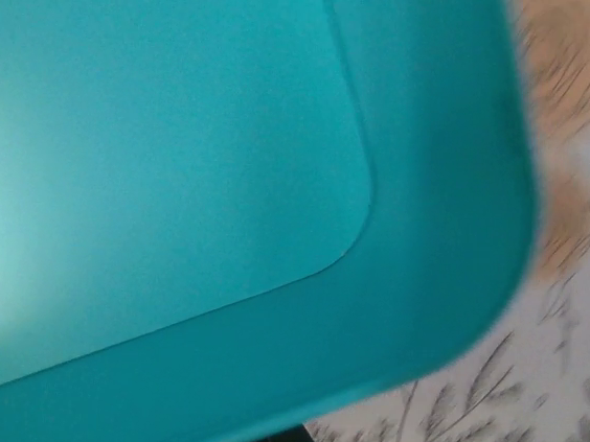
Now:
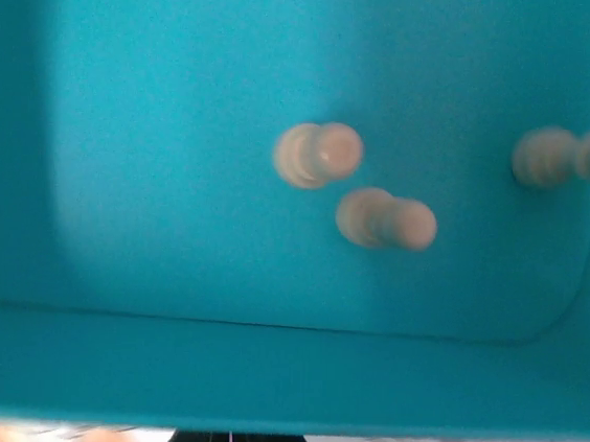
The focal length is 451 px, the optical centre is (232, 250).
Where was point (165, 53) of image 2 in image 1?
out of view
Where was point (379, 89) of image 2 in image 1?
out of view
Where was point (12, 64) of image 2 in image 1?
out of view
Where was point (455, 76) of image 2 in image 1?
out of view
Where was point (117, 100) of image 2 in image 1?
out of view
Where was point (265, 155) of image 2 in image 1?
out of view
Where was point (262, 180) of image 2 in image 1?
out of view
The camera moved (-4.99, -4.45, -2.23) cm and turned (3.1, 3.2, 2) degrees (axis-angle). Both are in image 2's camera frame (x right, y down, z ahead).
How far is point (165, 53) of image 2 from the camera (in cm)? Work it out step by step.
Match in image 1: out of view, so can't triangulate
Depth by eye ≈ 12.2 cm
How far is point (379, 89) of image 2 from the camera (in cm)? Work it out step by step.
Match in image 1: out of view, so can't triangulate
Depth by eye ≈ 13.0 cm
